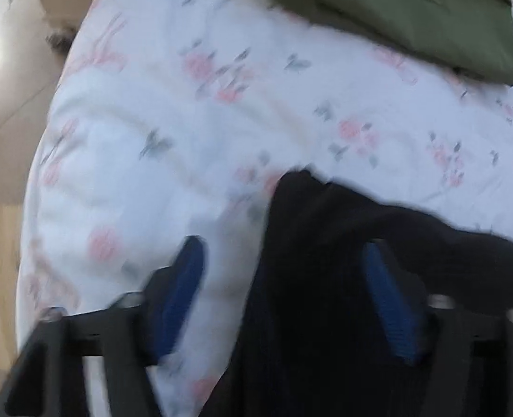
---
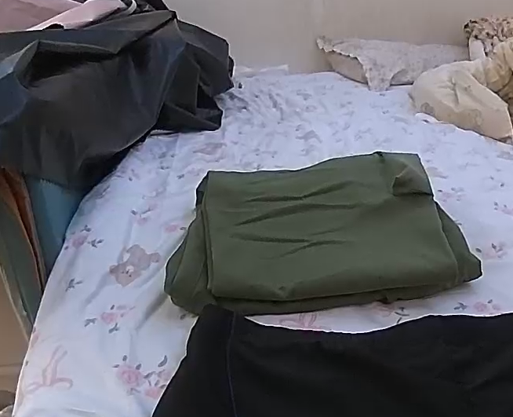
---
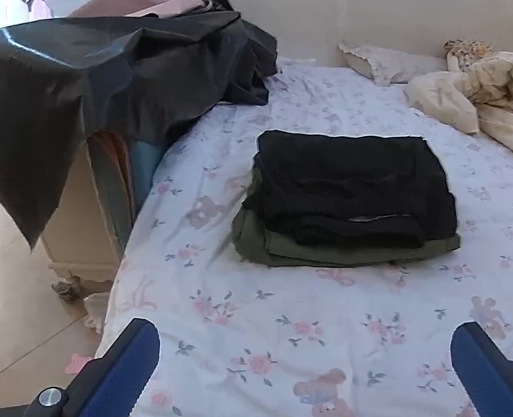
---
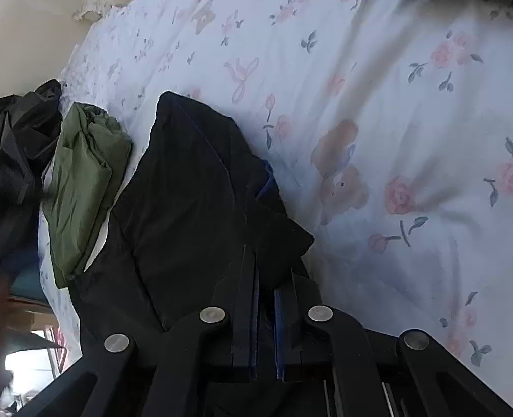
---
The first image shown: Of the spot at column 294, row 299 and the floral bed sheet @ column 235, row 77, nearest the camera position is the spot at column 294, row 299.
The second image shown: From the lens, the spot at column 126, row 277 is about 52 centimeters away.
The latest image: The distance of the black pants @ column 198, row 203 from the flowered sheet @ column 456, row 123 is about 24 centimeters.
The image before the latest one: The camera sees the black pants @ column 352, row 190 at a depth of 46 centimeters.
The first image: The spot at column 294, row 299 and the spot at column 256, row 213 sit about 5 centimeters from each other.
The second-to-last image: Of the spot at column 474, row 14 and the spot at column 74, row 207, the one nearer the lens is the spot at column 74, row 207.
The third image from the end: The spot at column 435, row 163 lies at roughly 80 centimeters from the camera.
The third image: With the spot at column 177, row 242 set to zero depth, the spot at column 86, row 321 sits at 41 centimeters.
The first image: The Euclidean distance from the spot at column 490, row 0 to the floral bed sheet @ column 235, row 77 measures 31 centimeters.
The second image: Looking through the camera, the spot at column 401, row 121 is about 106 centimeters away.
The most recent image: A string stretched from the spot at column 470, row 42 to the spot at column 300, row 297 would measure 19 centimeters.
